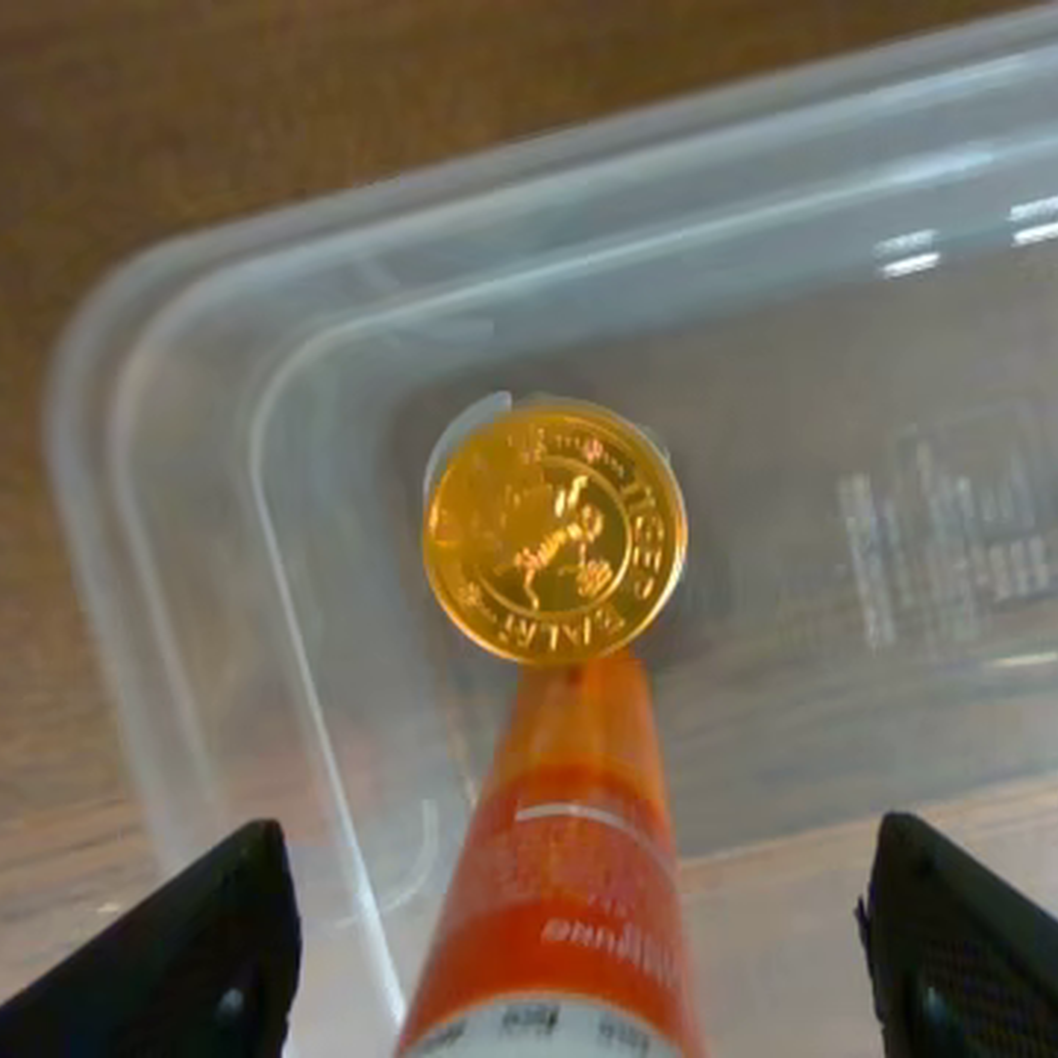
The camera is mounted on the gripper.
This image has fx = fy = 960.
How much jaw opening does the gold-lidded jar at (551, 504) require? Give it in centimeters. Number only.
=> 3.8
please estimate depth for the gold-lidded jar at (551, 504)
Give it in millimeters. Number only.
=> 137
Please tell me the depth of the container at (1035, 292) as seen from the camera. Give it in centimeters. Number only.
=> 19.3
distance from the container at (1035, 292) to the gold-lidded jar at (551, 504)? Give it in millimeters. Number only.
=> 119
